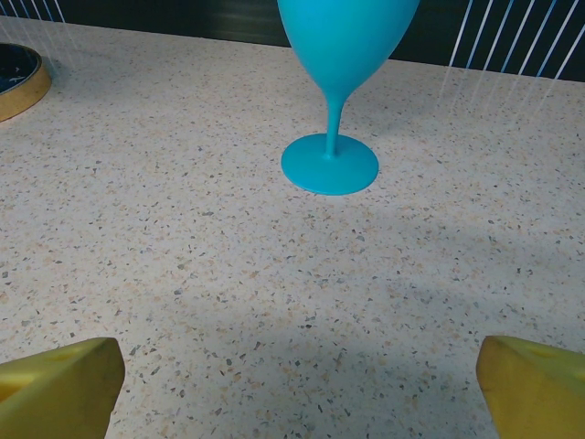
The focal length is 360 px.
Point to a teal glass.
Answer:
(334, 54)

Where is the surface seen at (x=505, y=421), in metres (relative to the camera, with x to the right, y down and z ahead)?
(0.050, 0.046, 0.083)

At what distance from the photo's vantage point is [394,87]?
0.36 metres

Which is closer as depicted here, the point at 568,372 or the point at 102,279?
the point at 568,372

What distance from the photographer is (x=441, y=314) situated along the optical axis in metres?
0.19

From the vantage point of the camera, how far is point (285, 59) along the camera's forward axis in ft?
1.32

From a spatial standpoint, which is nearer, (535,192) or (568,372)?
(568,372)

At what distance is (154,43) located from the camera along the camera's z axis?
17.09 inches

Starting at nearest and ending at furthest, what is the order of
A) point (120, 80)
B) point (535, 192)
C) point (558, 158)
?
point (535, 192) → point (558, 158) → point (120, 80)

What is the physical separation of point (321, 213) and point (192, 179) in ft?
0.32

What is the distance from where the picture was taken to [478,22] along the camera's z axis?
36.6cm

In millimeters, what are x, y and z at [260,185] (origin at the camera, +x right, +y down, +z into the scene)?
(-24, -27, 258)

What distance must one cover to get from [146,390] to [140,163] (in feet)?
0.57

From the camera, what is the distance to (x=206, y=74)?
1.236ft

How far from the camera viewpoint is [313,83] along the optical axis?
1.197ft

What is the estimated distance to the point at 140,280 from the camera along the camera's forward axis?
20.2cm

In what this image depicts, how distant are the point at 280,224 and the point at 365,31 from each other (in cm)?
12.0
